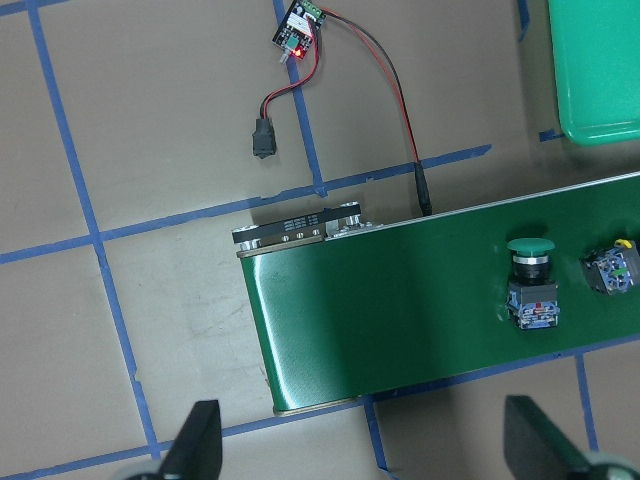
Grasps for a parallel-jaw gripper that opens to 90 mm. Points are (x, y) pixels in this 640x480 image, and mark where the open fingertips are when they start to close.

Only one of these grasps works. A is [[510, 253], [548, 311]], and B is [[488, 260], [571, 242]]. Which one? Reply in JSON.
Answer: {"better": "B", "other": "too_narrow"}

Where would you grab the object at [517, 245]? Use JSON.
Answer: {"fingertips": [[496, 291], [563, 279]]}

